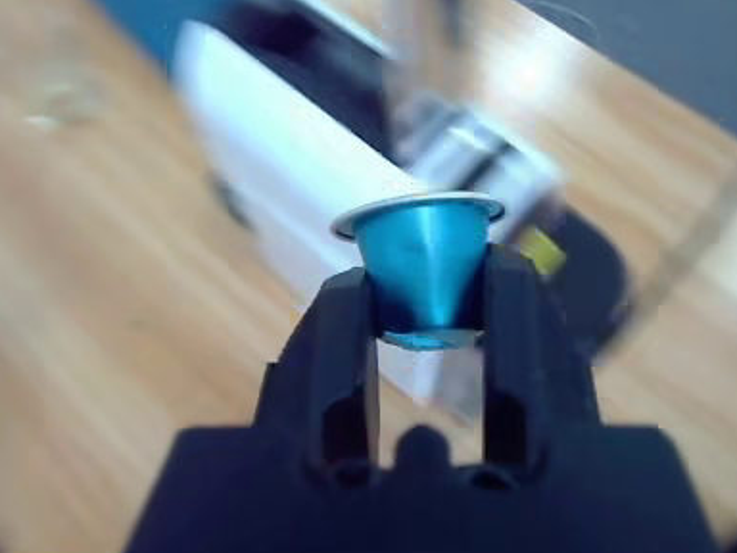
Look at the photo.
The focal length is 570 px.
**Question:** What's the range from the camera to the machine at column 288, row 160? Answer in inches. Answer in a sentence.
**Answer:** The machine at column 288, row 160 appears at a camera distance of 12.1 in.

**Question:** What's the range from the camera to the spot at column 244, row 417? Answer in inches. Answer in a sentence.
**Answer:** The spot at column 244, row 417 appears at a camera distance of 17.2 in.

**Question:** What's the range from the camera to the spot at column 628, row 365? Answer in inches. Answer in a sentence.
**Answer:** The spot at column 628, row 365 appears at a camera distance of 17.4 in.

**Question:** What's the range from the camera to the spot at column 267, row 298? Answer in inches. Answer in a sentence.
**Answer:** The spot at column 267, row 298 appears at a camera distance of 18.9 in.

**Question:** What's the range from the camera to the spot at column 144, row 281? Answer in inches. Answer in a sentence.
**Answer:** The spot at column 144, row 281 appears at a camera distance of 19.3 in.

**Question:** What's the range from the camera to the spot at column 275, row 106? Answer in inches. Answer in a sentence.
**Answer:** The spot at column 275, row 106 appears at a camera distance of 11.8 in.

